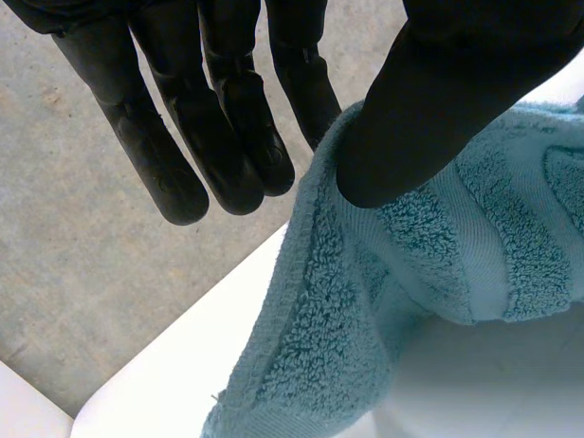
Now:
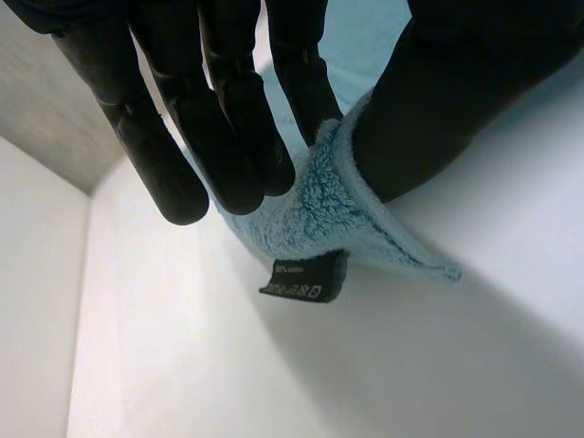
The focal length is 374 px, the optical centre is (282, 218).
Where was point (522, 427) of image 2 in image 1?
out of view
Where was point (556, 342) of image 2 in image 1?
out of view
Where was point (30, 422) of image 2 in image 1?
out of view
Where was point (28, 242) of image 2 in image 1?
out of view
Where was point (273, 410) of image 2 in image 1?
out of view
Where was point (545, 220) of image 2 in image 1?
out of view
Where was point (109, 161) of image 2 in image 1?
[102, 375]
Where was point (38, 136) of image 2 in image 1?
[32, 351]
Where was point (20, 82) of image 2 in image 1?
[29, 298]
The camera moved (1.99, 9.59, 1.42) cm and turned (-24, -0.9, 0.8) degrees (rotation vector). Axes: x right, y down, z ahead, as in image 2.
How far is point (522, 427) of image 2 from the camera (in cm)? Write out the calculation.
Match in image 1: out of view, so can't triangulate
Depth by eye ≈ 13.9 cm
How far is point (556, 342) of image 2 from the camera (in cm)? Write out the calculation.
Match in image 1: out of view, so can't triangulate
Depth by eye ≈ 14.5 cm
